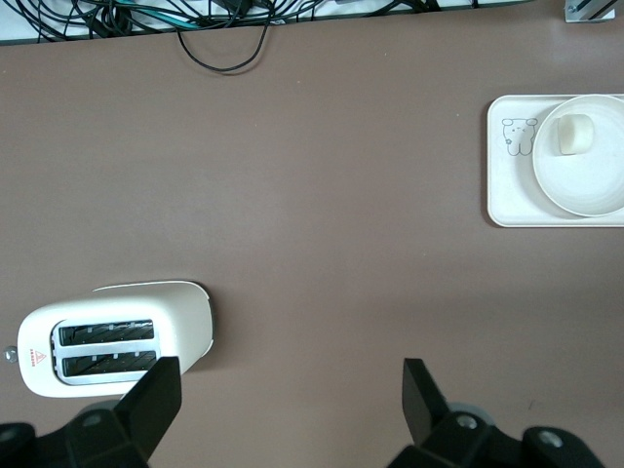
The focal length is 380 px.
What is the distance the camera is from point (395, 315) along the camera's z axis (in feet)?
2.127

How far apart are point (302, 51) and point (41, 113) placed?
1.548ft

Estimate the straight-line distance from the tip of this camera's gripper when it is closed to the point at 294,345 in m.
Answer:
0.505

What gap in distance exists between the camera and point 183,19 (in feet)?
2.129

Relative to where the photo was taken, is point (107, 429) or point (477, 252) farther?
point (477, 252)

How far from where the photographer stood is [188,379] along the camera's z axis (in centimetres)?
65.8

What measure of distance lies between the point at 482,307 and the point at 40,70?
2.862ft

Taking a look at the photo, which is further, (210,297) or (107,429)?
(210,297)

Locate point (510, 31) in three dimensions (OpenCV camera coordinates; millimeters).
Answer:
(333, -353, 639)

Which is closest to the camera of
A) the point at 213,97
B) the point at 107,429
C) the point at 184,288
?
the point at 107,429

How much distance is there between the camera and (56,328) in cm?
49.9

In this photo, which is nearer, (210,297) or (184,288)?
(184,288)

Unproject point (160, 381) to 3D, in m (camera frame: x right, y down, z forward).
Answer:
(-0.055, 0.051, 0.132)

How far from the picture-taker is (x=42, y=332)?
493 mm

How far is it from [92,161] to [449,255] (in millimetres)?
643

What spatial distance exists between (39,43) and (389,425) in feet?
3.003

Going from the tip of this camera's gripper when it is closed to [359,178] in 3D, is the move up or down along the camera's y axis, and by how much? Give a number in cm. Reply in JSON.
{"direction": "up", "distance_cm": 16.4}

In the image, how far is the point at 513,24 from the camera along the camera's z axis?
0.639 metres

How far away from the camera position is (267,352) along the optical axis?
654 mm

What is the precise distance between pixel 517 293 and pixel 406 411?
0.587 m

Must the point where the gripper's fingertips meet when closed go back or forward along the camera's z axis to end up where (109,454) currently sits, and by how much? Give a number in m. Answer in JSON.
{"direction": "back", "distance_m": 0.078}

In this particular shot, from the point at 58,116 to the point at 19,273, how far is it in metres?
0.286

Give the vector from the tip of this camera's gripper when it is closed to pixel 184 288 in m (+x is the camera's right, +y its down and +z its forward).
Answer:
(-0.201, 0.019, 0.448)

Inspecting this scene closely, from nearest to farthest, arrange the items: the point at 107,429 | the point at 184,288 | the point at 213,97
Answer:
1. the point at 107,429
2. the point at 184,288
3. the point at 213,97

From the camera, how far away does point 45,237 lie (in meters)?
0.661

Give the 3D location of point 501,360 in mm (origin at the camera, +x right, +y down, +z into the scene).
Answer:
(320, 209, 644)

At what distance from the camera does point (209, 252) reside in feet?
2.149
